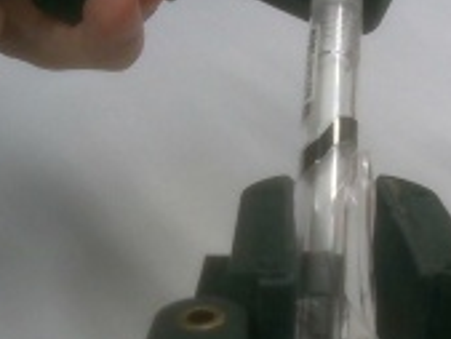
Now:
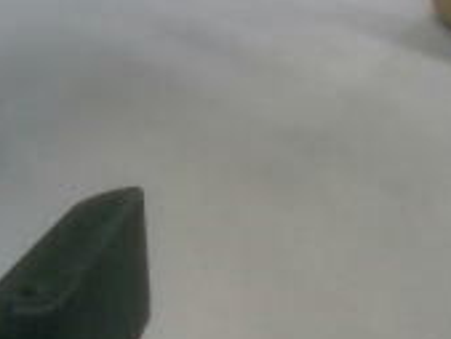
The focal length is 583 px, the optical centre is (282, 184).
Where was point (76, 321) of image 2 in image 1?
on the gripper
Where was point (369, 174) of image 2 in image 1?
out of view
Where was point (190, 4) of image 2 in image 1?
[266, 79]
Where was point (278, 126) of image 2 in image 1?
hidden
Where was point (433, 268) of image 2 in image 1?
out of view
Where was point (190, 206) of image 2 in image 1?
out of view
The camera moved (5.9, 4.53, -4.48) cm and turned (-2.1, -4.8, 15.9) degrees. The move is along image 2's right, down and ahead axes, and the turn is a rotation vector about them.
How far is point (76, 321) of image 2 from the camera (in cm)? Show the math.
Match in image 1: it moves with the camera, so can't triangulate
Depth by eye ≈ 7.0 cm
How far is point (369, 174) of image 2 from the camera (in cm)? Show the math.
Match in image 1: out of view, so can't triangulate
Depth by eye ≈ 23.6 cm
